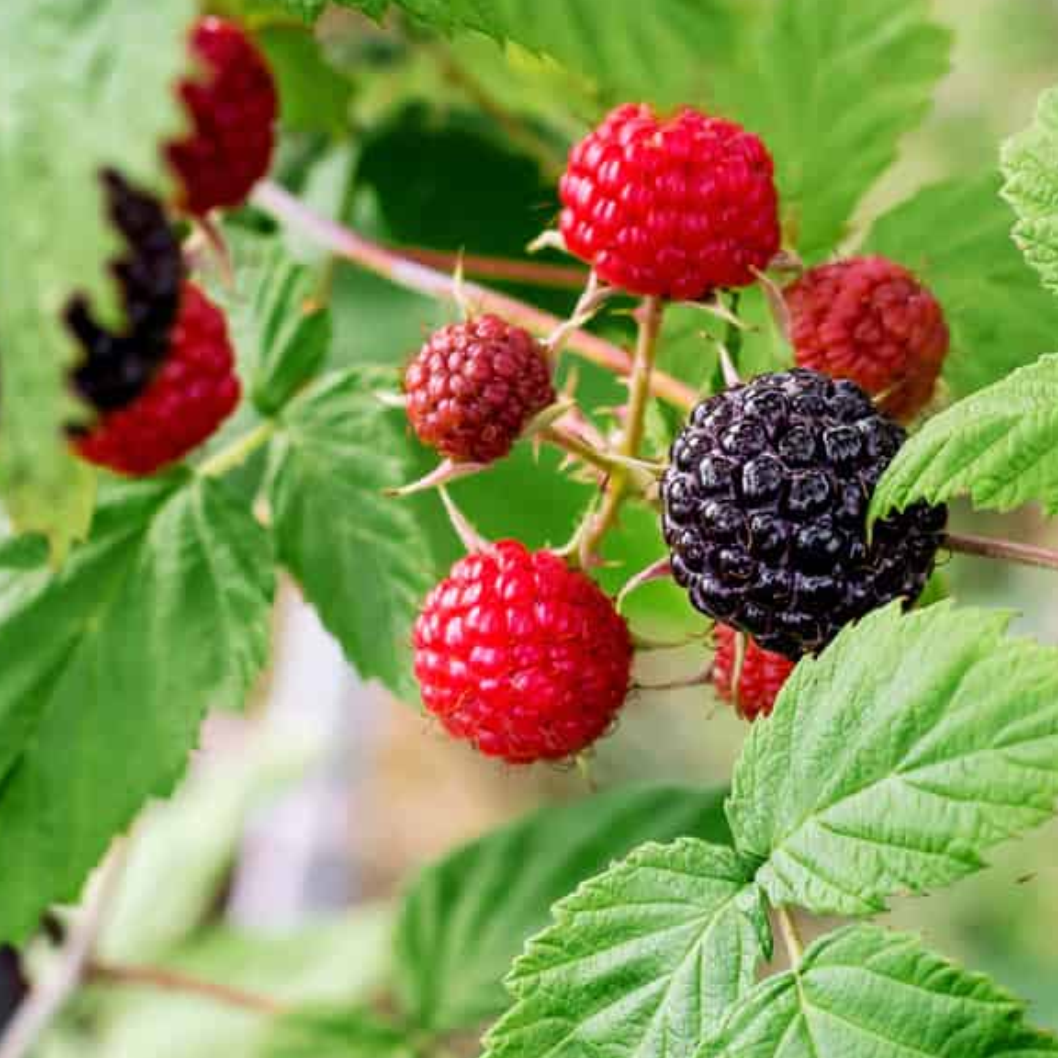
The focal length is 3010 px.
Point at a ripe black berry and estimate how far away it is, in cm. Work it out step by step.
Pixel: (790, 511)
Edge pixels: (739, 384), (838, 629)
Size in the image = sqrt((838 - 739)^2 + (629 - 384)^2) = 264 px
Physical size ≈ 1.3 cm
Depth = focal length * physical size / size in the image = 3010 * 1.3 / 264 = 14.8 cm
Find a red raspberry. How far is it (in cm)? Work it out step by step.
Pixel: (520, 654)
Edge pixels: (447, 581), (603, 731)
Size in the image = sqrt((603 - 447)^2 + (731 - 581)^2) = 216 px
Physical size ≈ 1.1 cm
Depth = focal length * physical size / size in the image = 3010 * 1.1 / 216 = 15.3 cm
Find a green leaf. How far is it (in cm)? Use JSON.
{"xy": [61, 697], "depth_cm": 17.3}
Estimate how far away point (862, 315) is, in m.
0.16
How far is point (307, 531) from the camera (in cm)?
17.3
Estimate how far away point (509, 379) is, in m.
0.15
